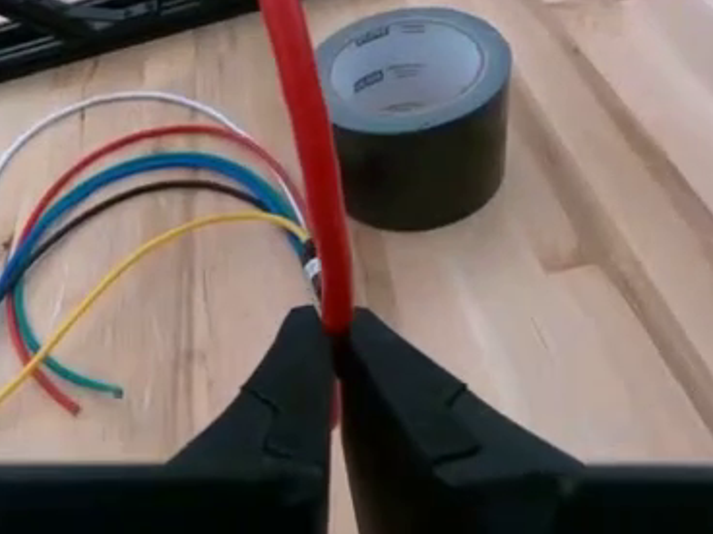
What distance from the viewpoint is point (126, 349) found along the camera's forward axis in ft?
1.07

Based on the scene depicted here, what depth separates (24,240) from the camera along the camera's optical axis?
1.243 feet

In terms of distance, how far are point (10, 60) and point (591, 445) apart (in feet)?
1.72

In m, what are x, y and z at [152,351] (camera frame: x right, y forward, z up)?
(-0.109, 0.325, -0.045)

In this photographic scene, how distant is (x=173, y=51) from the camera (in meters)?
0.50

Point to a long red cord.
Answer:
(291, 101)

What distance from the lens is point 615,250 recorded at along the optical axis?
1.076 ft

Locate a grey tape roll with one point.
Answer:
(417, 107)

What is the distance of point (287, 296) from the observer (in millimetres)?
336

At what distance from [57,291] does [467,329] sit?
23.8cm

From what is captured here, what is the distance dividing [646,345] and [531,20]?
261mm

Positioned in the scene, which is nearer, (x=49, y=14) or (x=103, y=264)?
(x=103, y=264)

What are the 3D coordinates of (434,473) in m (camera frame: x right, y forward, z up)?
(0.007, 0.062, -0.019)

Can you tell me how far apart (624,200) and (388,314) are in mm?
139

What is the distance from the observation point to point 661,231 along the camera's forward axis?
0.33 meters

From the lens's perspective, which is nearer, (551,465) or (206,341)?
(551,465)

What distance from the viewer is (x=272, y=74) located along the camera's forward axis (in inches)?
18.14

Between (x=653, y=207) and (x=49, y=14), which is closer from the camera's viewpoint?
(x=653, y=207)

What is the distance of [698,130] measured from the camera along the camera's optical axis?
36.9cm
